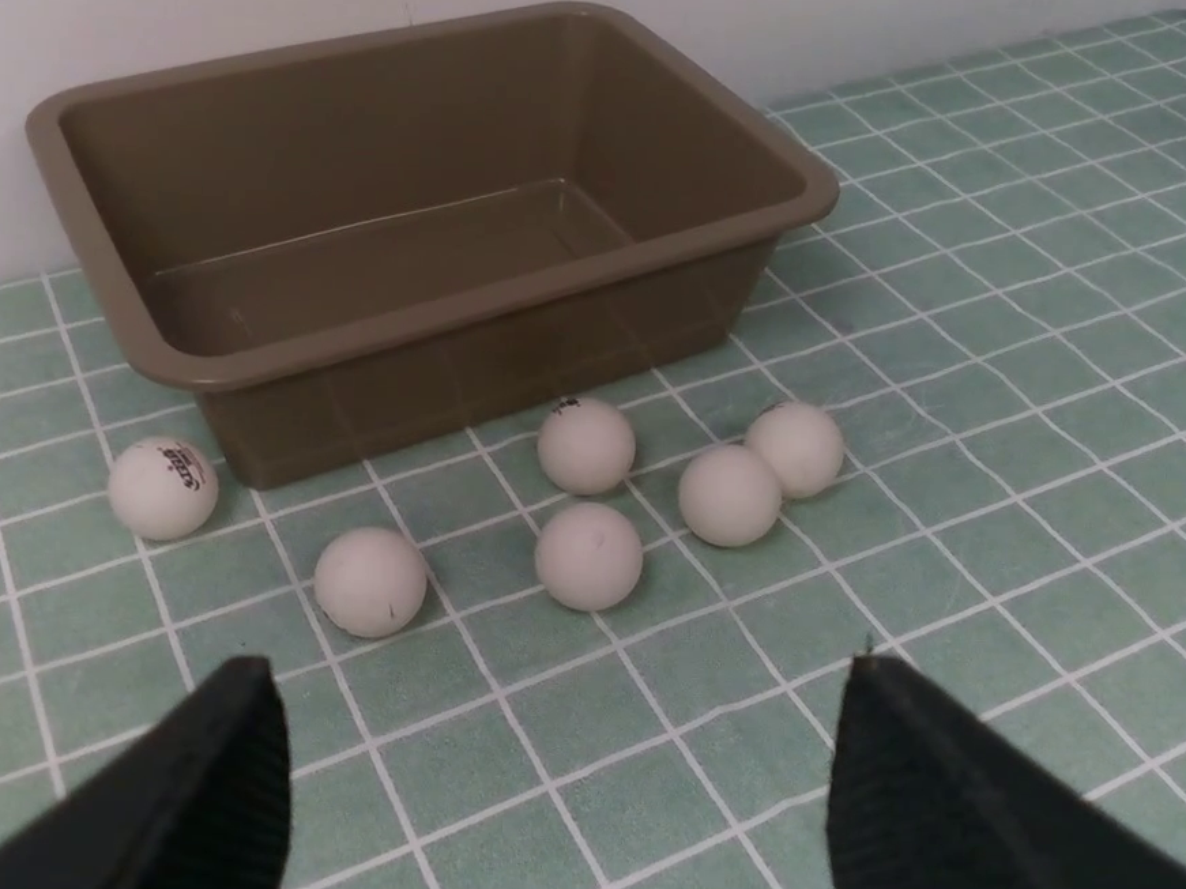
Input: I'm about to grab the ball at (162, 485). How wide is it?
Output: 40 mm
